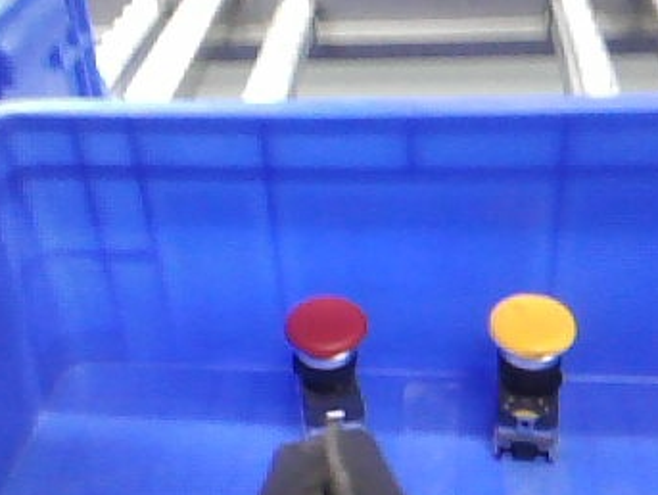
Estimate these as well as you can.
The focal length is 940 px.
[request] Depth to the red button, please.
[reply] 39.7cm
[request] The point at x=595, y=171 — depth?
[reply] 39.3cm
